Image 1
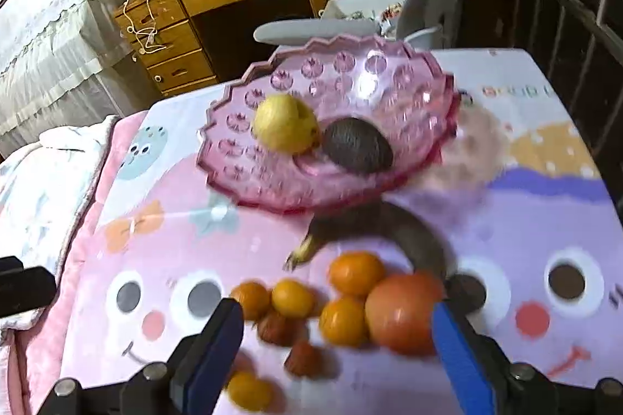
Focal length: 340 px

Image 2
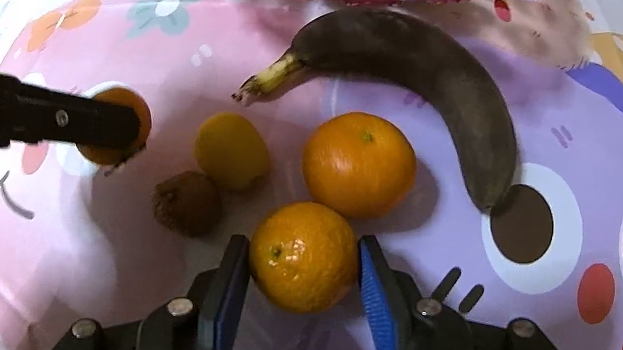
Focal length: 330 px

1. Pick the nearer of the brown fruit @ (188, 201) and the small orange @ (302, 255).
the small orange
